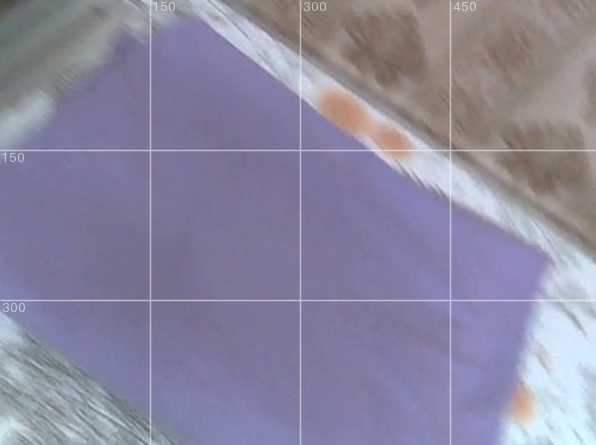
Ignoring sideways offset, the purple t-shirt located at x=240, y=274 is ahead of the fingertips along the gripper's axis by 21 cm.
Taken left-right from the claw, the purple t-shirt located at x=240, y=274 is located 2 cm left.
